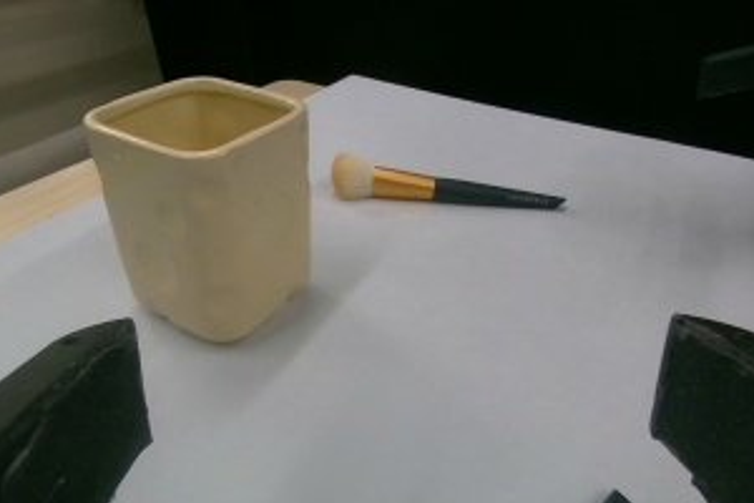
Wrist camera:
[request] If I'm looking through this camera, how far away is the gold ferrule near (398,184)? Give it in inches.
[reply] Roughly 15.9 in.
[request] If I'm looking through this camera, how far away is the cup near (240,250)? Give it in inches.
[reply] Roughly 9.8 in.
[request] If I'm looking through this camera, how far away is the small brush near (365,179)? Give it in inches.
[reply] Roughly 15.8 in.
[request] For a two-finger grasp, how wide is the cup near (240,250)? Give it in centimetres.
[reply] Roughly 9.8 cm.
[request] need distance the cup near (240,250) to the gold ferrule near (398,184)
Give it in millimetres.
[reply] Roughly 188 mm.
